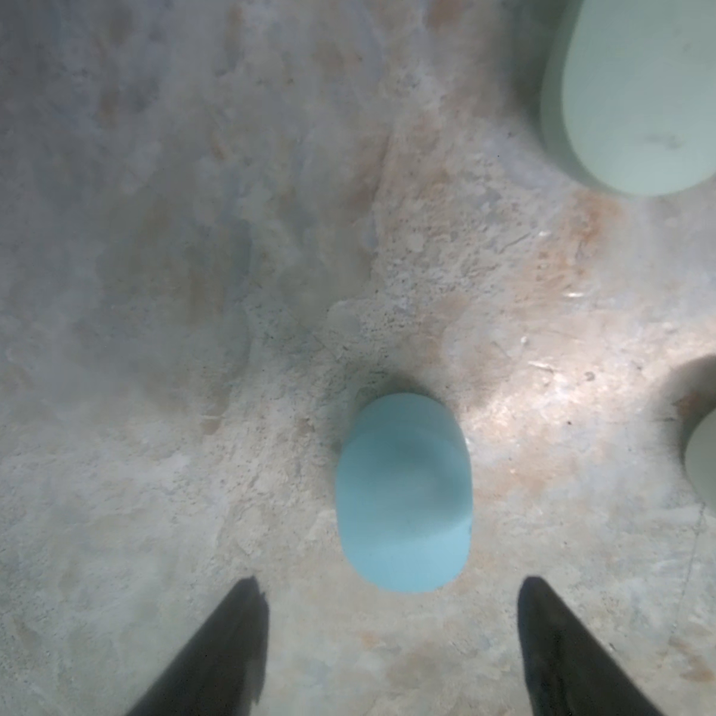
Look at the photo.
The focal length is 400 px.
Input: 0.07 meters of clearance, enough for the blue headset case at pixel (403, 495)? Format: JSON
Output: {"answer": true}
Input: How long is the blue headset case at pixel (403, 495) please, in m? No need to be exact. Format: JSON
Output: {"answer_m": 0.06}
